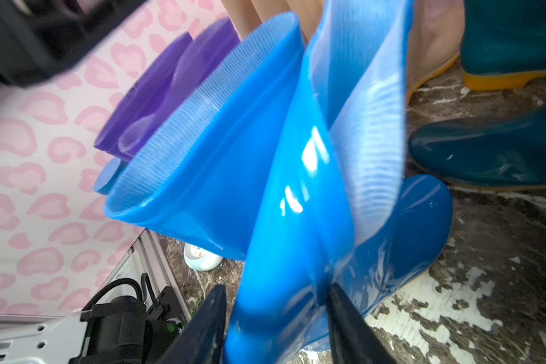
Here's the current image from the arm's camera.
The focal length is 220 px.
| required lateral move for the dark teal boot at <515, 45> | right |
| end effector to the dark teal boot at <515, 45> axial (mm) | 243 |
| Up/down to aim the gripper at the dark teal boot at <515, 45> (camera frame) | up |
